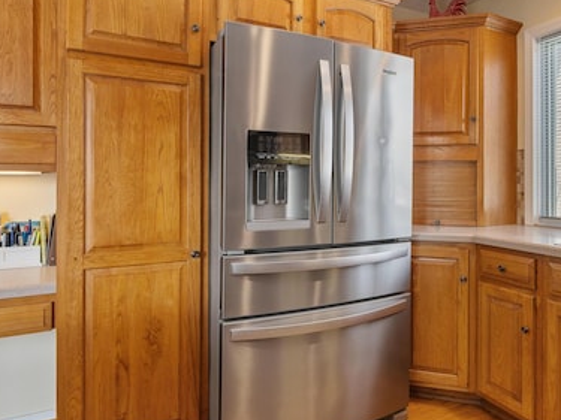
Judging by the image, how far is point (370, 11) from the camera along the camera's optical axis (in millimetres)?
2150

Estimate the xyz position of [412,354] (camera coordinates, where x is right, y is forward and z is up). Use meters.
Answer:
(0.73, 2.28, -0.79)

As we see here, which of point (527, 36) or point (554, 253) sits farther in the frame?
point (527, 36)

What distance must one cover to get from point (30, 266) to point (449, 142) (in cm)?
223

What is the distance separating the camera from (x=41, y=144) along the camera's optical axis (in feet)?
6.27

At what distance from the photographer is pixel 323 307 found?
1.85 meters

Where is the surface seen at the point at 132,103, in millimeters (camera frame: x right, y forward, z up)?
(-568, 1755, 425)

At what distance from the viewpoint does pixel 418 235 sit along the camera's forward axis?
218 cm

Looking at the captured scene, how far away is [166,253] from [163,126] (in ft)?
1.70

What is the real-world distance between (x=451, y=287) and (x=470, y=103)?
3.65ft

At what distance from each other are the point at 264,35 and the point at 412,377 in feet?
6.18

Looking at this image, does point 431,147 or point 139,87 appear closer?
point 139,87

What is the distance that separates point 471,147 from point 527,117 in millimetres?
455

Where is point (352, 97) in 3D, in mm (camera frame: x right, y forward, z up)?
(322, 1806, 497)

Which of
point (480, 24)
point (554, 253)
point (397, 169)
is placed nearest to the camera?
point (554, 253)

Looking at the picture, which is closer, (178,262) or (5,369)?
(178,262)

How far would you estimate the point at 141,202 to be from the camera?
1793 millimetres

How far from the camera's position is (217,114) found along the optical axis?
5.69 ft

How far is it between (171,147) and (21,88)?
643 millimetres

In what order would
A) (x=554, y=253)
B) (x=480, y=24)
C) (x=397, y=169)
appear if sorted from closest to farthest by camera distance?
(x=554, y=253)
(x=397, y=169)
(x=480, y=24)

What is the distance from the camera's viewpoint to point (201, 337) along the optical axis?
1.91m

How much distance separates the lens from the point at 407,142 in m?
1.99

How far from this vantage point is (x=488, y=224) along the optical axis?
2457 millimetres
